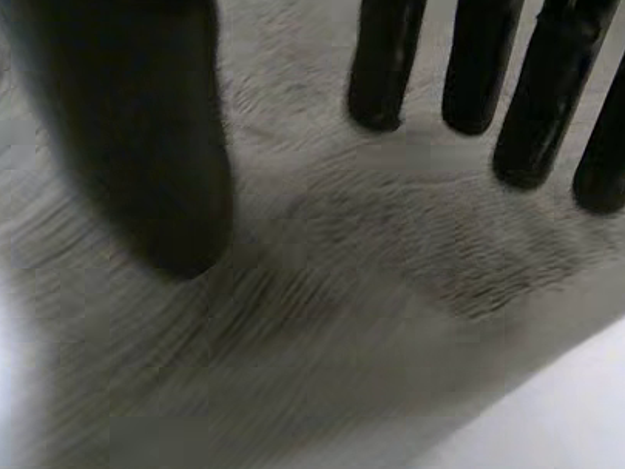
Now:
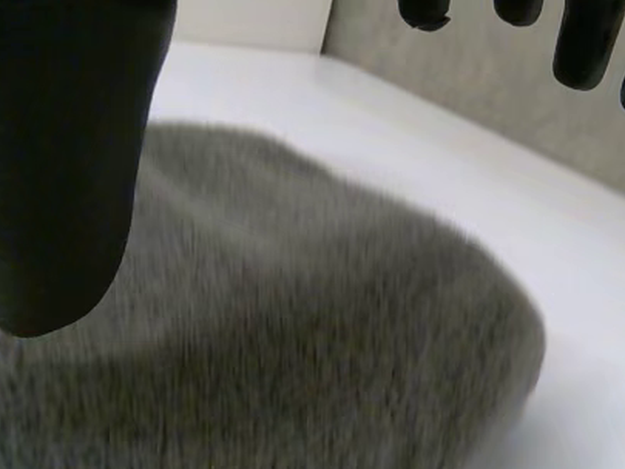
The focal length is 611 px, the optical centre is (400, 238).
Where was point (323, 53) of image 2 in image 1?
out of view
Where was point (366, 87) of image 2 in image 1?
out of view
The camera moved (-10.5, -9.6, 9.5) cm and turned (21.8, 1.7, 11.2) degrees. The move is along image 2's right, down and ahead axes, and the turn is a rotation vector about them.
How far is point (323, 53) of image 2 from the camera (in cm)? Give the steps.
In image 1: out of view, so can't triangulate
Estimated depth ≈ 89.4 cm
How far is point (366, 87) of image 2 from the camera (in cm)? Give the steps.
In image 1: out of view, so can't triangulate
Estimated depth ≈ 78.0 cm
